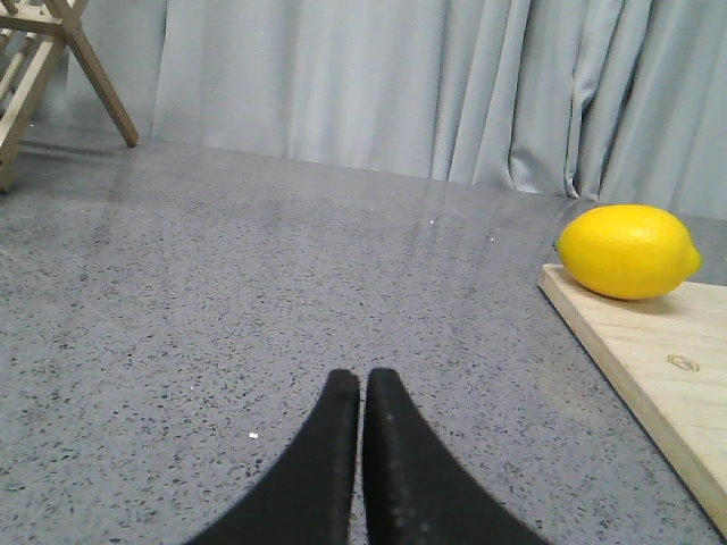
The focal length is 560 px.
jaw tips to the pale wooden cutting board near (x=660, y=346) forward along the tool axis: 20 cm
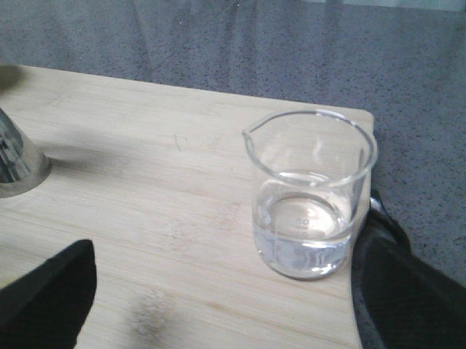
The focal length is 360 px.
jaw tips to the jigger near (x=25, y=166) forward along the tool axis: 10 cm
